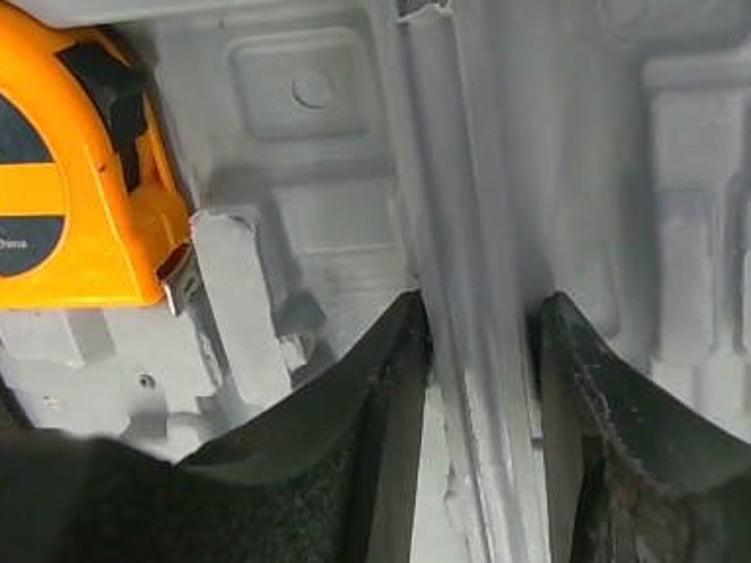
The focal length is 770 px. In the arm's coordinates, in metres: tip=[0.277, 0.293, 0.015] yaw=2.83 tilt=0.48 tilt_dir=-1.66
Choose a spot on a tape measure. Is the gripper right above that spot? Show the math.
Tape measure: at (16, 189)
Where the gripper would land: (483, 312)
Offset right in the image: about -0.078 m
Offset up in the image: about 0.030 m
Image right, in the arm's axes = (cos(yaw), sin(yaw)) = (cos(2.83), sin(2.83)) = (-0.952, 0.307)
Image up, in the arm's axes = (-sin(yaw), cos(yaw)) = (-0.307, -0.952)
Move = offset right * image right + offset up * image up = -0.078 * (-0.952, 0.307) + 0.030 * (-0.307, -0.952) = (0.065, -0.053) m
Target = tip + move = (0.277, 0.293) + (0.065, -0.053) = (0.342, 0.240) m
Length of the move = sqrt(0.065^2 + (-0.053)^2) = 0.084 m
Lined up (within 0.02 m)? 0.084 >= 0.02, so no
